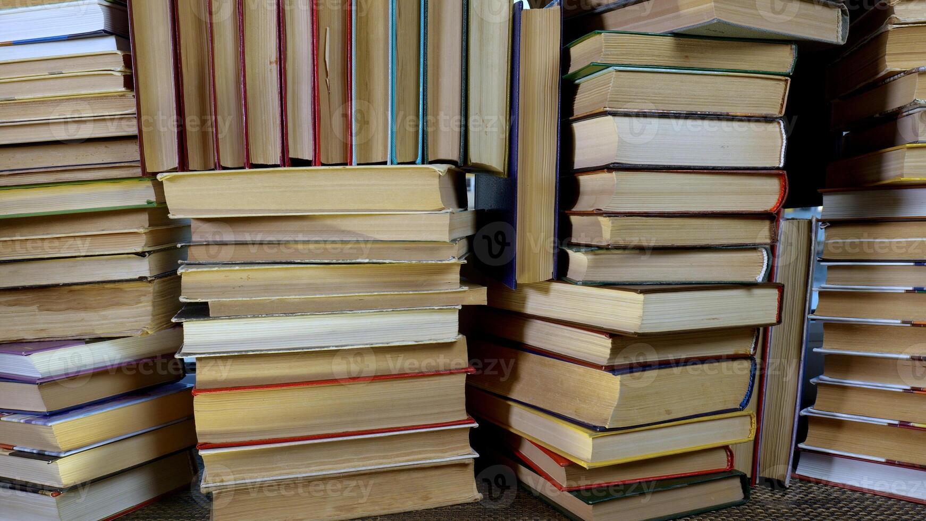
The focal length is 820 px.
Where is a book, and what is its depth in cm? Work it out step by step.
Location: (315, 191)
Edge pixels: (168, 193), (462, 188)
Apparent size = sqrt((462 - 168)**2 + (193 - 188)**2) = 294 px
True size ~ 20.0 cm
Depth = focal length * true size / apparent size = 820 * 20.0 / 294 = 55.8 cm
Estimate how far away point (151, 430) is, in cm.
62.0
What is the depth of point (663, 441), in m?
0.584
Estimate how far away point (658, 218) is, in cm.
56.7
